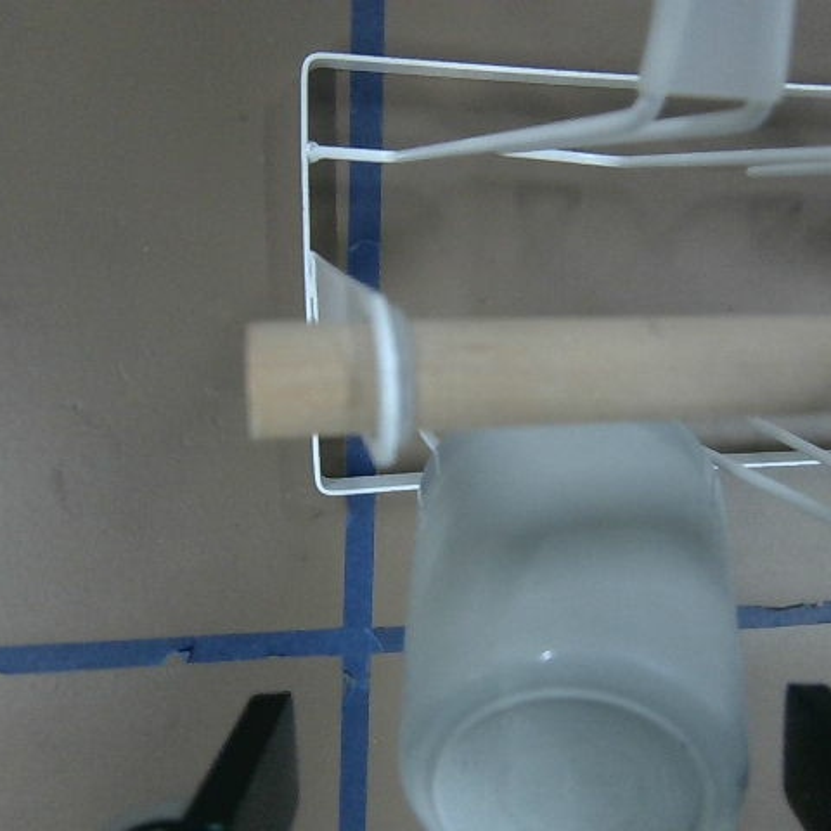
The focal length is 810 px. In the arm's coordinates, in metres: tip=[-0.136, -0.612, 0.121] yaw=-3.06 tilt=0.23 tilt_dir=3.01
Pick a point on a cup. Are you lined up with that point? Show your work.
Cup: pixel (566, 589)
Where the gripper would land: (533, 705)
Offset right in the image ≈ -0.001 m
Offset up in the image ≈ 0.034 m
Image right, in the arm's axes = (cos(yaw), sin(yaw)) = (cos(-3.06), sin(-3.06)) = (-0.997, -0.082)
Image up, in the arm's axes = (-sin(yaw), cos(yaw)) = (0.082, -0.997)
Move = offset right × image right + offset up × image up = -0.001 × (-0.997, -0.082) + 0.034 × (0.082, -0.997) = (0.004, -0.034) m
Target = tip + move = (-0.136, -0.612) + (0.004, -0.034) = (-0.132, -0.646) m
Distance to move = √(0.004² + (-0.034)²) = 0.034 m
Lined up (within 0.02 m)? 0.034 ≥ 0.02, so no
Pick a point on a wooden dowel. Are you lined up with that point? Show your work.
Wooden dowel: pixel (643, 369)
Where the gripper would land: (533, 705)
Offset right in the image ≈ -0.002 m
Offset up in the image ≈ 0.072 m
Image right, in the arm's axes = (cos(yaw), sin(yaw)) = (cos(-3.06), sin(-3.06)) = (-0.997, -0.082)
Image up, in the arm's axes = (-sin(yaw), cos(yaw)) = (0.082, -0.997)
Move = offset right × image right + offset up × image up = -0.002 × (-0.997, -0.082) + 0.072 × (0.082, -0.997) = (0.008, -0.072) m
Target = tip + move = (-0.136, -0.612) + (0.008, -0.072) = (-0.128, -0.684) m
Distance to move = √(0.008² + (-0.072)²) = 0.072 m
Lined up (within 0.02 m)? 0.072 ≥ 0.02, so no
